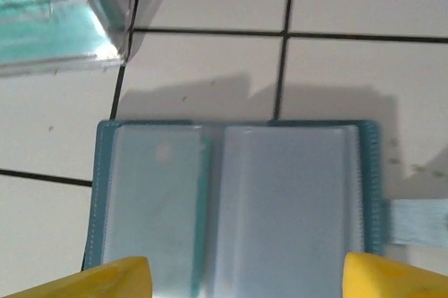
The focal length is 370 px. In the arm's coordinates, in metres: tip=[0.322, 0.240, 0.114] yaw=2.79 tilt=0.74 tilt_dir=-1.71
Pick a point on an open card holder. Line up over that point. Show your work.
Open card holder: pixel (237, 215)
Where the gripper would land: (280, 254)
Offset right in the image ~ -0.020 m
Offset up in the image ~ 0.020 m
Image right, in the arm's axes = (cos(yaw), sin(yaw)) = (cos(2.79), sin(2.79)) = (-0.939, 0.344)
Image up, in the arm's axes = (-sin(yaw), cos(yaw)) = (-0.344, -0.939)
Move = offset right * image right + offset up * image up = -0.020 * (-0.939, 0.344) + 0.020 * (-0.344, -0.939) = (0.012, -0.026) m
New position = tip + move = (0.322, 0.240) + (0.012, -0.026) = (0.334, 0.214) m
Length of the move = sqrt(0.012**2 + (-0.026)**2) = 0.029 m
Lined up before the move (within 0.02 m)? 0.029 >= 0.02, so no
